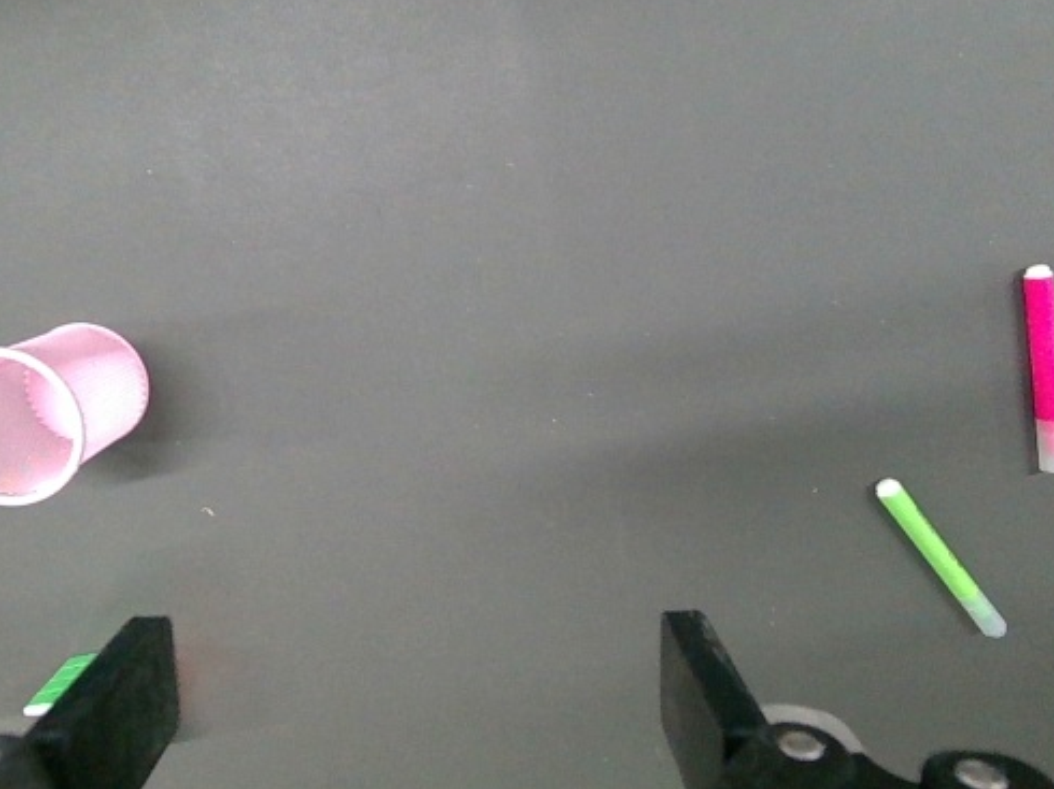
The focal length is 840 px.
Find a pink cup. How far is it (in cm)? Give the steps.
Pixel: (16, 418)
Edges: (18, 344), (57, 489)
Apparent size = √((57 − 18)² + (489 − 344)²) = 150 px
Physical size ≈ 8.3 cm
Distance = focal length × physical size ÷ apparent size = 840 × 8.3 ÷ 150 = 46.5 cm
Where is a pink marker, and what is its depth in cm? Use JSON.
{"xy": [1037, 284], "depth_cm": 50.3}
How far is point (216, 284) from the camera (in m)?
0.528
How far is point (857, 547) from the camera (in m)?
0.549
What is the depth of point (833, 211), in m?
0.504
